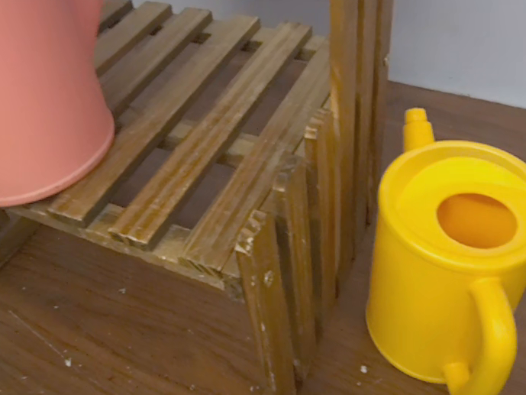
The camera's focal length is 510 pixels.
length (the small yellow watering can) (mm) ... 144
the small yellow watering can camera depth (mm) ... 293
